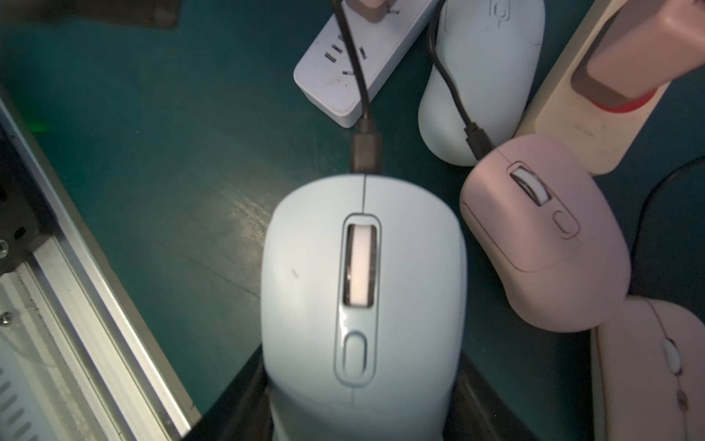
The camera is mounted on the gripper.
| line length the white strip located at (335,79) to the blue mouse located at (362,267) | 0.124 meters |
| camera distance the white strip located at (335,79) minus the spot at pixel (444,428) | 0.074 meters |
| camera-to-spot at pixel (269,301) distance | 0.070 meters |
